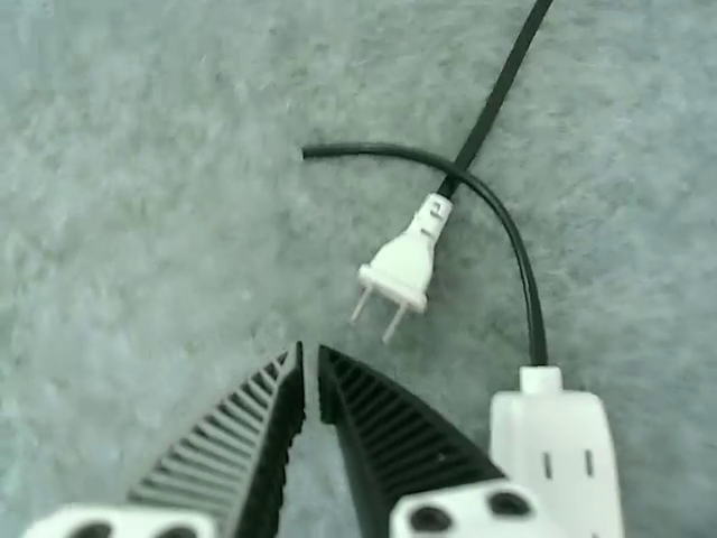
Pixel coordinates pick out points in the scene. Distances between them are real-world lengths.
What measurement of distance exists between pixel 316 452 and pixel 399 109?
11.5cm

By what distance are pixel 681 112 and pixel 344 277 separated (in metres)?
0.123

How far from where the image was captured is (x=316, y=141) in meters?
0.175

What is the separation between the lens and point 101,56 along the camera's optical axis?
0.620ft

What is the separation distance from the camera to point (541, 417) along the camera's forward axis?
129 millimetres

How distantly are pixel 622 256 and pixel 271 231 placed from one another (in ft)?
0.368

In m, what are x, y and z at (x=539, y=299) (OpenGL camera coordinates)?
(0.059, -0.011, -0.157)

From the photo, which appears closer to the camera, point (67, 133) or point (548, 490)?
point (548, 490)

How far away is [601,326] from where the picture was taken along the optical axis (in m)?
0.157

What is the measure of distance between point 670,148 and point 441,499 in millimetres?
148

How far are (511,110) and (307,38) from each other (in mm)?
76

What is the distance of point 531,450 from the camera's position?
0.413 feet

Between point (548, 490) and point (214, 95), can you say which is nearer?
point (548, 490)

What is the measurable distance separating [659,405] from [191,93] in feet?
0.600

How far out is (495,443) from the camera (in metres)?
0.135

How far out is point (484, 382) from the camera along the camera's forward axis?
6.12 inches

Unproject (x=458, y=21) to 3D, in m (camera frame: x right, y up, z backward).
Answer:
(0.039, 0.085, -0.179)

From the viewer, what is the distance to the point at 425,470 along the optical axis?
3.26 inches

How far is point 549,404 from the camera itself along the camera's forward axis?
13.1cm

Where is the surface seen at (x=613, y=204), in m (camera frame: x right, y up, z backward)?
(0.085, 0.019, -0.163)
